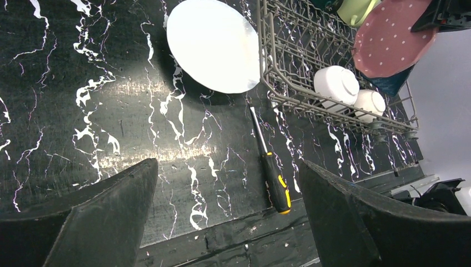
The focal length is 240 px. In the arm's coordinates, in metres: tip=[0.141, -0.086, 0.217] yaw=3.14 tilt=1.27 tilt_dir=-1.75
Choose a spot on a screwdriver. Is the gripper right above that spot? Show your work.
Screwdriver: at (277, 186)
Going straight down, the gripper lands at: (152, 194)
Offset right in the picture ≈ 0.190 m
Offset up in the picture ≈ 0.021 m
Picture right, in the arm's axes = (cos(yaw), sin(yaw)) = (cos(3.14), sin(3.14)) = (-1.000, 0.002)
Picture up, in the arm's axes = (-sin(yaw), cos(yaw)) = (-0.002, -1.000)
Move = offset right × picture right + offset up × picture up = 0.190 × (-1.000, 0.002) + 0.021 × (-0.002, -1.000) = (-0.190, -0.021) m
Goal = tip + move = (0.141, -0.086) + (-0.190, -0.021) = (-0.049, -0.107) m
Length of the move = √((-0.190)² + (-0.021)²) = 0.191 m
Lined up (within 0.02 m)? 0.191 ≥ 0.02, so no
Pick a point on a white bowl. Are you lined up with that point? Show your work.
White bowl: at (336, 83)
Going straight down, the gripper lands at: (152, 194)
Offset right in the picture ≈ 0.332 m
Offset up in the picture ≈ 0.237 m
Picture right, in the arm's axes = (cos(yaw), sin(yaw)) = (cos(3.14), sin(3.14)) = (-1.000, 0.002)
Picture up, in the arm's axes = (-sin(yaw), cos(yaw)) = (-0.002, -1.000)
Move = offset right × picture right + offset up × picture up = 0.332 × (-1.000, 0.002) + 0.237 × (-0.002, -1.000) = (-0.332, -0.236) m
Goal = tip + move = (0.141, -0.086) + (-0.332, -0.236) = (-0.191, -0.322) m
Length of the move = √((-0.332)² + (-0.236)²) = 0.407 m
Lined up (within 0.02 m)? 0.407 ≥ 0.02, so no
